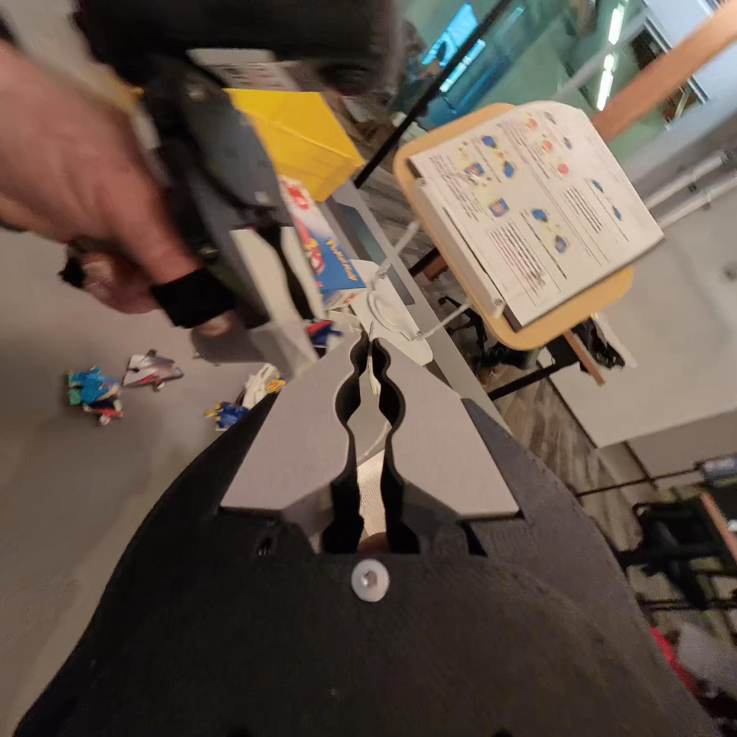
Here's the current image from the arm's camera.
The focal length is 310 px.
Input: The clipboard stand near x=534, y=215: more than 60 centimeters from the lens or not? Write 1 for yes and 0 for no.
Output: 0
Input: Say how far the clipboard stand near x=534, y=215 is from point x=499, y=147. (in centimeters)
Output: The actual distance between the clipboard stand near x=534, y=215 and point x=499, y=147 is close to 11.4 centimeters.
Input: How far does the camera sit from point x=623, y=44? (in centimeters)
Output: Point x=623, y=44 has a depth from the camera of 301.3 centimeters.
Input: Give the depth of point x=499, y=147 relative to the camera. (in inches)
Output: Point x=499, y=147 is at a depth of 17.7 inches.
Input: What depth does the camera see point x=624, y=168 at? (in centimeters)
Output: Looking through the camera, point x=624, y=168 is about 299.2 centimeters away.
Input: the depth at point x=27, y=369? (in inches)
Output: Along the camera's viewing axis, point x=27, y=369 is 7.7 inches out.
